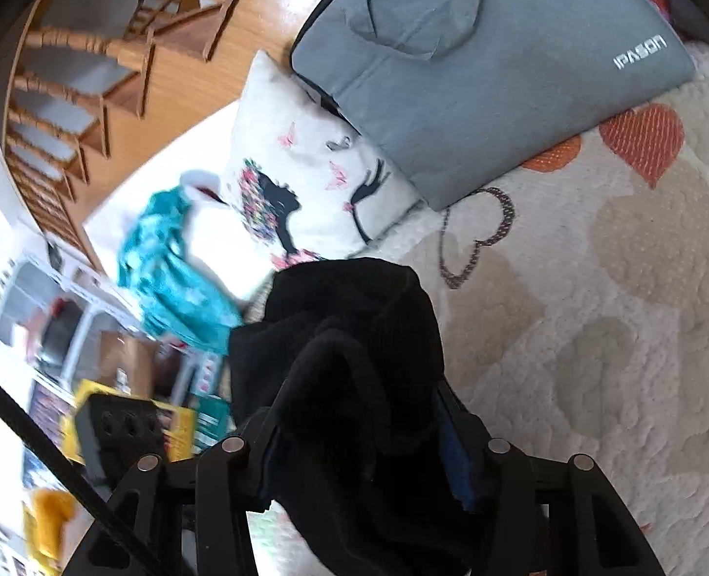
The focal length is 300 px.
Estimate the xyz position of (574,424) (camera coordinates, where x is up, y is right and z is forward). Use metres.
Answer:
(-0.078, 0.130, 0.128)

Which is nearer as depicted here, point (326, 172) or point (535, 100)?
point (535, 100)

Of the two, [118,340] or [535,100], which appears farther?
[118,340]

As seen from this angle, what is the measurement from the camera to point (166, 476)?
0.063 metres

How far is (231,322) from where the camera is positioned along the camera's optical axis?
74.0 centimetres

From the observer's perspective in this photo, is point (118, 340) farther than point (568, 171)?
Yes

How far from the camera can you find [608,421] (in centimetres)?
11.1

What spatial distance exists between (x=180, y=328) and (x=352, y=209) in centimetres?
56.5

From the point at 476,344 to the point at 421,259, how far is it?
143 millimetres

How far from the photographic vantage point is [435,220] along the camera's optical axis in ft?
1.155

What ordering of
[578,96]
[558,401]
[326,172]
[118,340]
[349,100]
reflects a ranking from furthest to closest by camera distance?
[118,340]
[326,172]
[349,100]
[578,96]
[558,401]

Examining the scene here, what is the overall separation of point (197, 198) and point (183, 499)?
2.676 ft

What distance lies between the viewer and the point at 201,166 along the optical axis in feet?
2.345

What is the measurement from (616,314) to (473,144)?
0.698ft

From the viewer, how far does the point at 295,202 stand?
16.86 inches

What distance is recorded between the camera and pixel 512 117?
0.736 ft

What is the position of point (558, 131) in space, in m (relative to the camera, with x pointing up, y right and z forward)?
(0.150, 0.186, 0.203)

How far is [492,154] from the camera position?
25.9cm

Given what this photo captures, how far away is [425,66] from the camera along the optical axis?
238mm

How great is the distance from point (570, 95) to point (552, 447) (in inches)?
11.18

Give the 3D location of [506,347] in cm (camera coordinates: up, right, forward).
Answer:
(-4.3, 11.3, 20.0)

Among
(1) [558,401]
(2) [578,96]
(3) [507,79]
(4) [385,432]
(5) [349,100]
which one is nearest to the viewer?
(4) [385,432]

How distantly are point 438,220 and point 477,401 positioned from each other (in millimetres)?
220
